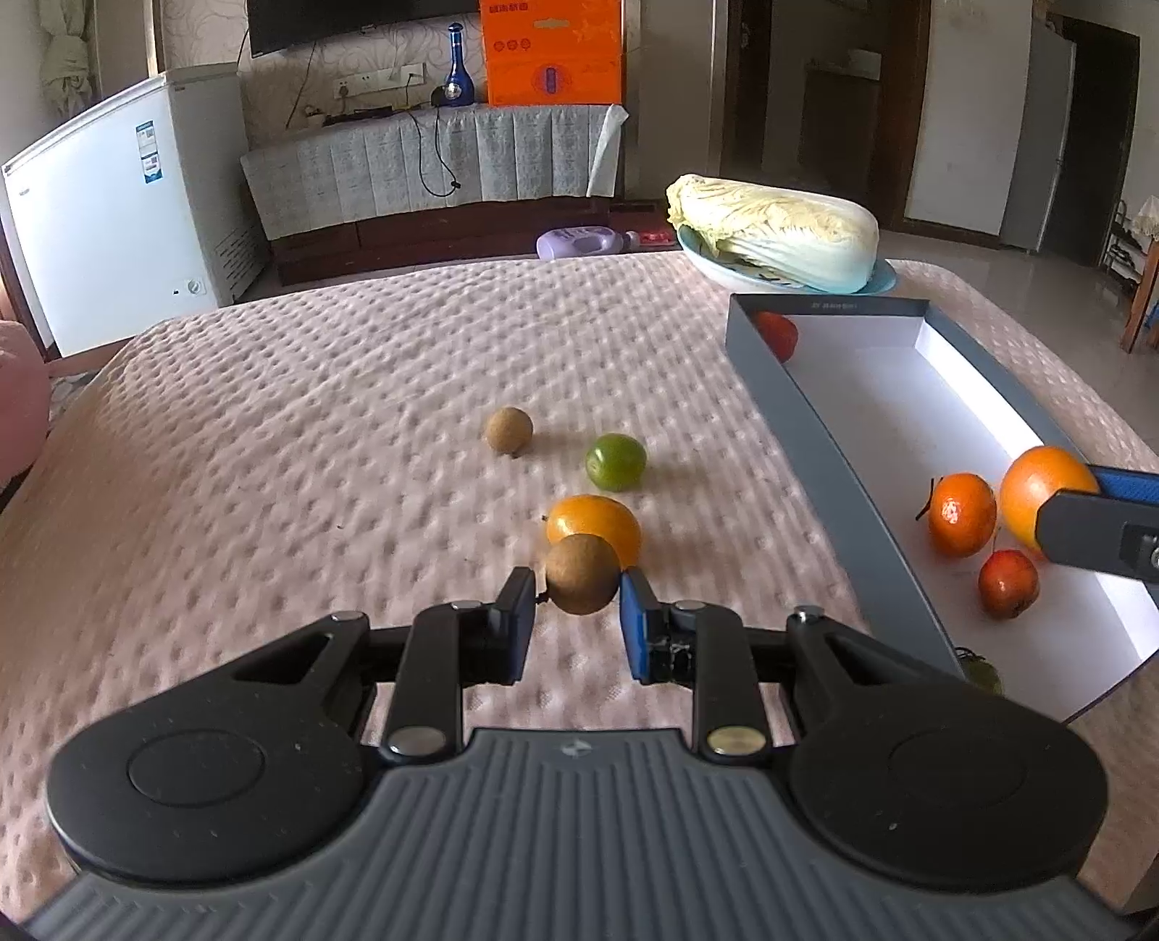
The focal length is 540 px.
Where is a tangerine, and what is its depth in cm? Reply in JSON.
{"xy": [963, 514], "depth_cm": 19.5}
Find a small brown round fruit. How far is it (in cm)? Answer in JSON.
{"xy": [582, 575], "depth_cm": 15.3}
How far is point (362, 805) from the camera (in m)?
0.047
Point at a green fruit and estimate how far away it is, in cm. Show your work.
Location: (616, 462)
Endpoints: (585, 459), (646, 465)
Apparent size = sqrt((646 - 585)^2 + (465 - 459)^2) = 61 px
Real size ≈ 2.9 cm
Distance from the camera = focal length * real size / apparent size = 540 * 2.9 / 61 = 25.7 cm
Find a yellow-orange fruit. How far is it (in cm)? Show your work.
Location: (590, 517)
Endpoints: (549, 509), (641, 543)
Apparent size = sqrt((641 - 549)^2 + (543 - 509)^2) = 98 px
Real size ≈ 4.0 cm
Distance from the camera = focal length * real size / apparent size = 540 * 4.0 / 98 = 22.0 cm
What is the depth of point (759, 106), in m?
2.714
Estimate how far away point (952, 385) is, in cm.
32.5
